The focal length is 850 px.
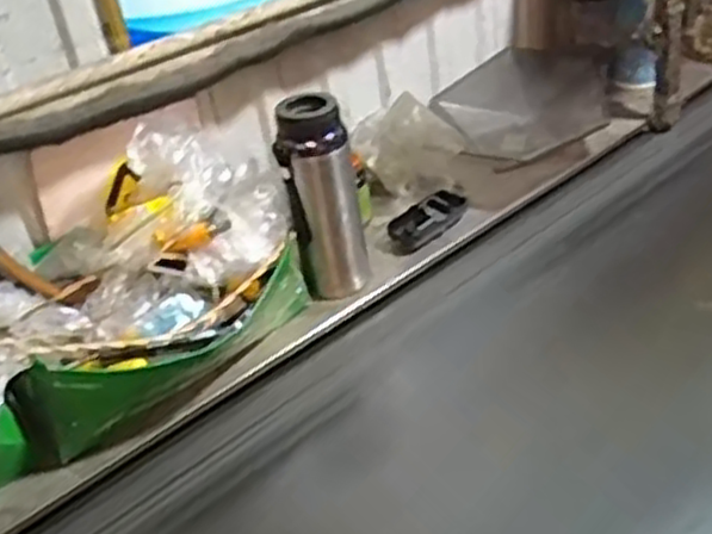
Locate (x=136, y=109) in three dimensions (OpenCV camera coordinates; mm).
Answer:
(-219, -158, 856)

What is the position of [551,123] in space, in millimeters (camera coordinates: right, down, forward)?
(274, -201, 1192)

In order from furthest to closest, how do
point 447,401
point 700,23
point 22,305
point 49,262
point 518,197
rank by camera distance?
point 700,23 > point 518,197 > point 447,401 > point 49,262 > point 22,305

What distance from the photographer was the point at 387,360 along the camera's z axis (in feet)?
3.241

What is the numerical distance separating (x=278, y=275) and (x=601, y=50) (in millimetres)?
617

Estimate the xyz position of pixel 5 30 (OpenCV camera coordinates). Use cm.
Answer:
(-32.7, -22.1, 80.3)

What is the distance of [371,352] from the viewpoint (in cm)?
98.2

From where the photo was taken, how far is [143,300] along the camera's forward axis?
2.873 ft

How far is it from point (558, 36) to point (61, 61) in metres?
0.730

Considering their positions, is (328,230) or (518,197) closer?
(328,230)

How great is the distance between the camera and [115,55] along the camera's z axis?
33.84 inches

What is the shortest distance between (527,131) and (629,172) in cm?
15.8

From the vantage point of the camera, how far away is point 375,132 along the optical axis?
1123 mm

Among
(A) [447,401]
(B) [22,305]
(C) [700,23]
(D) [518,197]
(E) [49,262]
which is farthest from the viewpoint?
(C) [700,23]

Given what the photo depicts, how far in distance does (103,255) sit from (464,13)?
0.627m

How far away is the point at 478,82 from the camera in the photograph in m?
1.230

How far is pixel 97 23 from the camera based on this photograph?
2.811 ft

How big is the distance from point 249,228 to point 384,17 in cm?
38.3

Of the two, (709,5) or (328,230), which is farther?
(709,5)

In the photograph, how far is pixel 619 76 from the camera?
1253mm

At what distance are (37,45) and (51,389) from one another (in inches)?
12.90

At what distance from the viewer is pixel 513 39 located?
128.2cm
